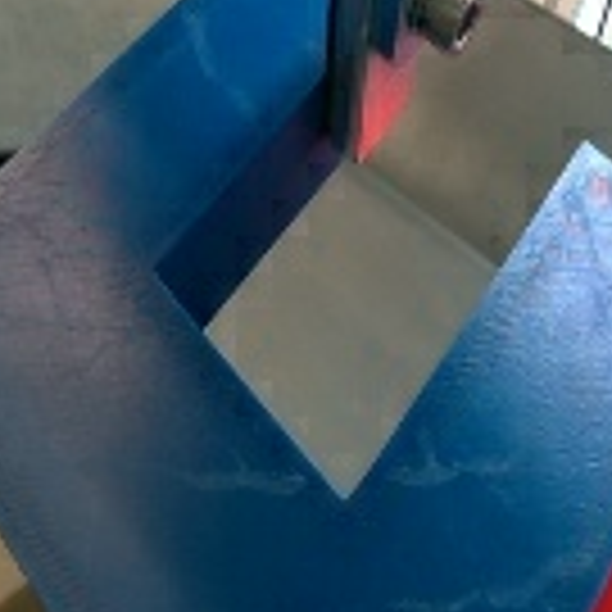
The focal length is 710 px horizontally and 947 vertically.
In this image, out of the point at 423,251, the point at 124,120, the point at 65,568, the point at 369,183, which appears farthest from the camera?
the point at 369,183

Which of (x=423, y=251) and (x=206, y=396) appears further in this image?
(x=423, y=251)

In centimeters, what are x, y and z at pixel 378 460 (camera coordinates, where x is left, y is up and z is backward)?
(-1.4, -2.3, -14.6)

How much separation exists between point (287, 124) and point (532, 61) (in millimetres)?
417

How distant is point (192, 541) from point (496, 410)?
6.4cm

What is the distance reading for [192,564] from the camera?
13.6cm

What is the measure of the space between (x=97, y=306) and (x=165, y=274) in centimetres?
1.7

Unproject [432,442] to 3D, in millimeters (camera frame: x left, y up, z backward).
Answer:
(-25, -20, -148)

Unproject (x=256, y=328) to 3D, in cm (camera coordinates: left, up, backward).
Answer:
(2.2, -0.7, -30.8)

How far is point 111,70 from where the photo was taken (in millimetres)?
179

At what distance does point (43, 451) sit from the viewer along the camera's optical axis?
142mm

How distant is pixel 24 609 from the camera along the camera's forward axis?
0.156m

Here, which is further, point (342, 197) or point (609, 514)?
point (342, 197)

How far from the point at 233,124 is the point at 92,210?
0.038m

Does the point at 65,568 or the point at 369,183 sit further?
the point at 369,183

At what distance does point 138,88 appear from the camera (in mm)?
177

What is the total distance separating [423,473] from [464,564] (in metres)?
0.014

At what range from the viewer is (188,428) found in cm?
14.6

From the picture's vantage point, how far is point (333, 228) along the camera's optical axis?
445mm

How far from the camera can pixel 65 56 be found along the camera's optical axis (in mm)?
339

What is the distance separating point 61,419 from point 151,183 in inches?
1.85

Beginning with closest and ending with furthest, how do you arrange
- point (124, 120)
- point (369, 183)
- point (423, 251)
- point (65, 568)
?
point (65, 568), point (124, 120), point (423, 251), point (369, 183)

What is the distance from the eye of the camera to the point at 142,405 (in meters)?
0.147
